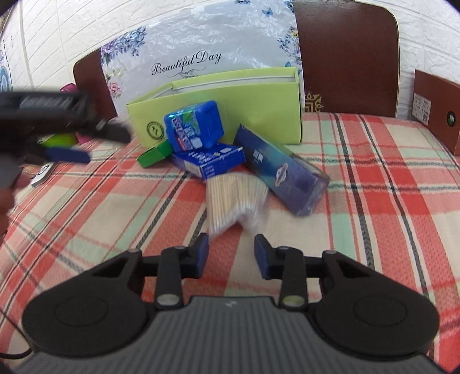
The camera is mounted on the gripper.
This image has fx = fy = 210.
I need the width of the blue packet near (x=194, y=126). (Unit: m)
Answer:
Edge to edge, the blue packet near (x=194, y=126) spans 0.072 m.
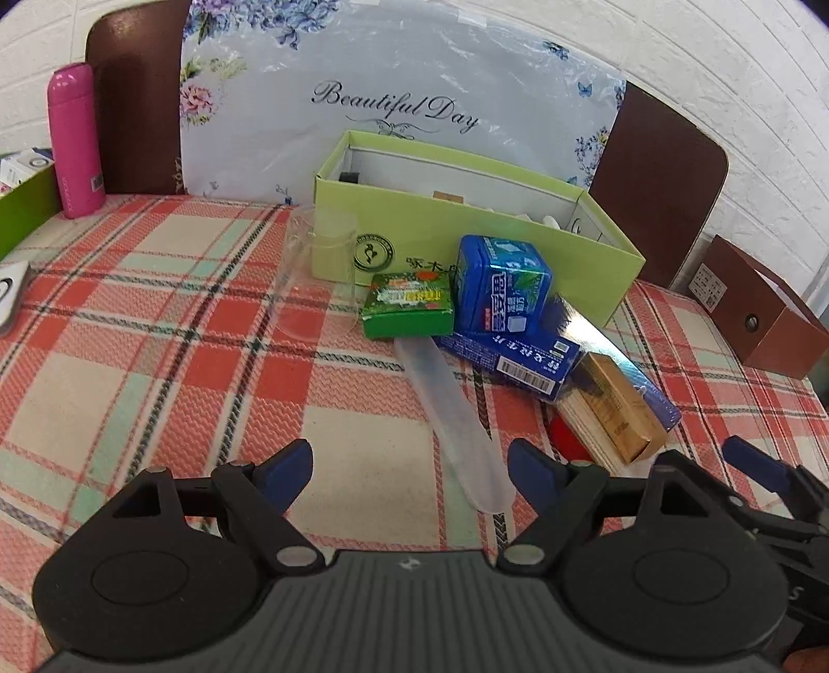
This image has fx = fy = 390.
I need the width of the green pack near (x=404, y=305). (Unit: m)
Answer:
Edge to edge, the green pack near (x=404, y=305) spans 0.059 m.
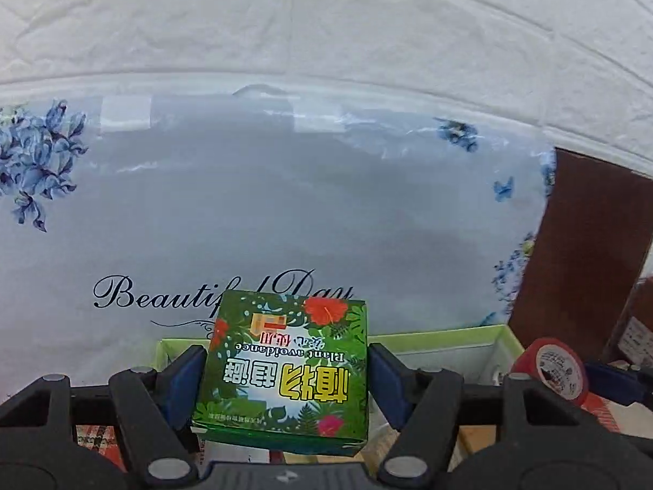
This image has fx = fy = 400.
I need the width of the green leafy box. (Unit: m)
Answer:
Edge to edge, the green leafy box spans 0.054 m.
